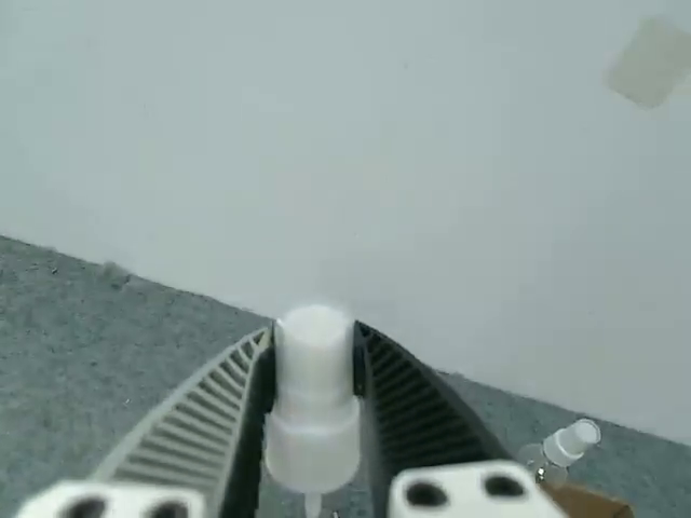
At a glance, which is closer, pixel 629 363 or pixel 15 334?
pixel 15 334

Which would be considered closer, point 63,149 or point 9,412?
point 9,412

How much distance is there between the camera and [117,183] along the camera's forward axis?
1.654ft

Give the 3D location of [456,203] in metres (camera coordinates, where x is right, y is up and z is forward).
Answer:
(0.113, 0.062, 0.499)

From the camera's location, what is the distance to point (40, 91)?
0.442 metres

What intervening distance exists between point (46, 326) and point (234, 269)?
198mm

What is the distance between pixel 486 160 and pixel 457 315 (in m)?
0.197

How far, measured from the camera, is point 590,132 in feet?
1.423

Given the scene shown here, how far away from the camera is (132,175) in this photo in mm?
498

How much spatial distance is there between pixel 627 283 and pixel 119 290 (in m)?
0.533

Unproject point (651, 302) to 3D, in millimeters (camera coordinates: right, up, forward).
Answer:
(340, -43, 542)

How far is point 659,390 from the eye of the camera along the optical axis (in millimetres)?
613

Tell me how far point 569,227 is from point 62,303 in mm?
497

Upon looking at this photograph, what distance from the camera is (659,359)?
1.918 feet

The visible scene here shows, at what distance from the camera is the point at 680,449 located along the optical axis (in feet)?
2.030

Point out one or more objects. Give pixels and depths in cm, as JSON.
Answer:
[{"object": "plain pale wall", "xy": [346, 130], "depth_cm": 46.2}]

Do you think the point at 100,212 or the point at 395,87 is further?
the point at 100,212

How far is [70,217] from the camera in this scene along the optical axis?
53.1 cm
